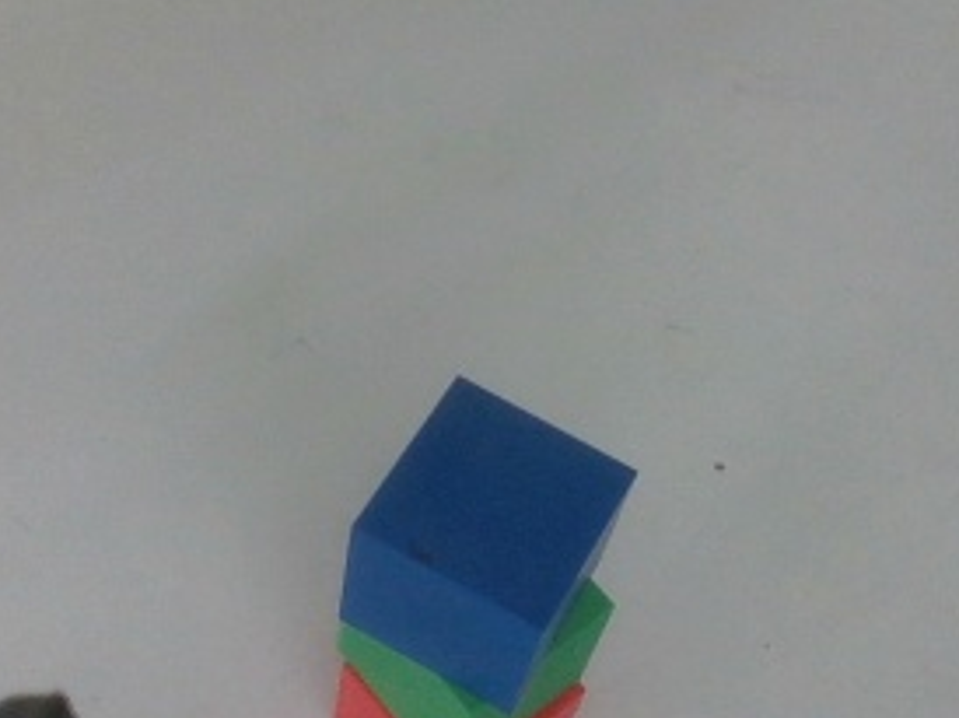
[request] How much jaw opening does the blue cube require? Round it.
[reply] 5 centimeters.
